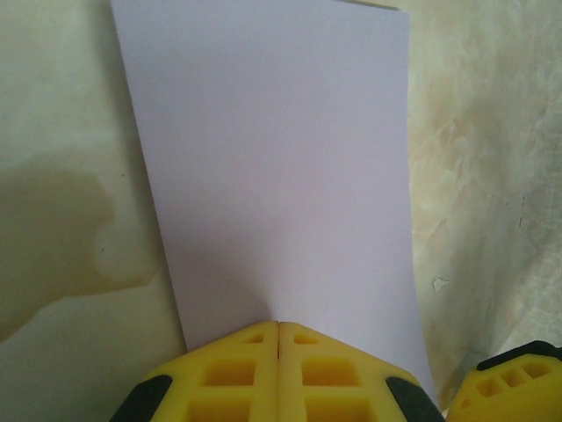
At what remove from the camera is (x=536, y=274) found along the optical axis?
0.889 ft

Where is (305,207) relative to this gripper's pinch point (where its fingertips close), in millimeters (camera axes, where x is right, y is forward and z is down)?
(8, 4, -36)

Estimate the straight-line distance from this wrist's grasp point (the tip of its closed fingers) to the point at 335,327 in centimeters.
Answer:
2.8

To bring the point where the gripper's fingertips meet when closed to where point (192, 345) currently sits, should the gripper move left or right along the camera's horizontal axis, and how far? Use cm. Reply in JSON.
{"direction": "left", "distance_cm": 2.0}

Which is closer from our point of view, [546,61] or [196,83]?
[196,83]

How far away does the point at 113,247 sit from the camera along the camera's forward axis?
0.07 metres

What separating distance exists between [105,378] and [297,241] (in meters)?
0.06

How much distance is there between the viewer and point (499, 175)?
19.3cm

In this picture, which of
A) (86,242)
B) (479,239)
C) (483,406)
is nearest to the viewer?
(86,242)

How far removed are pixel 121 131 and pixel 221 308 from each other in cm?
4.6

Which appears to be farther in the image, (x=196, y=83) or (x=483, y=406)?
(x=483, y=406)

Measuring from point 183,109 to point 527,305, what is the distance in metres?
0.30

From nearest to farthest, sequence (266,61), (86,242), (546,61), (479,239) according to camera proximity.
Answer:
(86,242), (266,61), (479,239), (546,61)

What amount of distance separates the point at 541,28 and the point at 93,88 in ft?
0.86

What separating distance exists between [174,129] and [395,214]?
0.292ft

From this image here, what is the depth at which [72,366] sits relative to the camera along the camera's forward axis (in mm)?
64

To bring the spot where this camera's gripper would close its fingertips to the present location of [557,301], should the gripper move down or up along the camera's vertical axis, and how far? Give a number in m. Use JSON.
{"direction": "down", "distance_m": 0.050}

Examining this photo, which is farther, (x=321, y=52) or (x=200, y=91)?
(x=321, y=52)

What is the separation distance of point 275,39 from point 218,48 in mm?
17

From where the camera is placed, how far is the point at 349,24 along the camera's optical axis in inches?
3.98

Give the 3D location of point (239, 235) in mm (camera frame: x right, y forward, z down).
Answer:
(-9, 85, 5)

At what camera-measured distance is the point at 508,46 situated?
18.1cm

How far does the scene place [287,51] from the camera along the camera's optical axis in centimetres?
8.8

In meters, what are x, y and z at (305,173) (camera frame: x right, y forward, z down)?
(0.008, 0.096, -0.011)

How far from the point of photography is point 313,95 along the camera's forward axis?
0.312ft

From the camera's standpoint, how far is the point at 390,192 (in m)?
0.12

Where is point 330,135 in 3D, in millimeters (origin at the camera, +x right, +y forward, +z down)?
(16, 101, -23)
